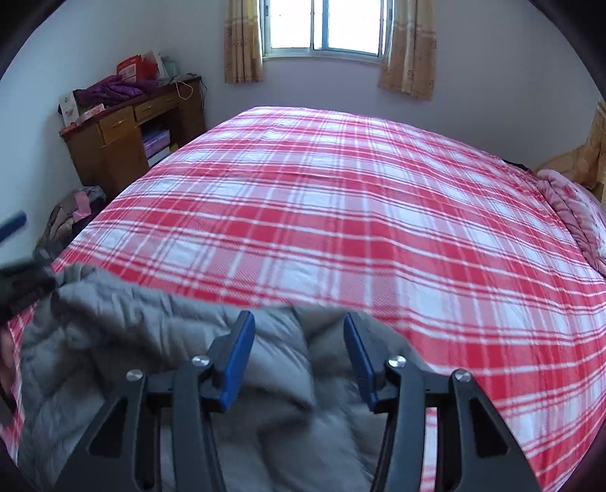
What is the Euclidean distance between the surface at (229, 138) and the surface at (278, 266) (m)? 0.564m.
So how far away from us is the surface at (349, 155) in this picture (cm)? 54.5cm.
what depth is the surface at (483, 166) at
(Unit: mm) 628mm.
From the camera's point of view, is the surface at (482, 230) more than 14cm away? Yes.
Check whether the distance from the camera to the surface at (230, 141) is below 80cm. Yes.
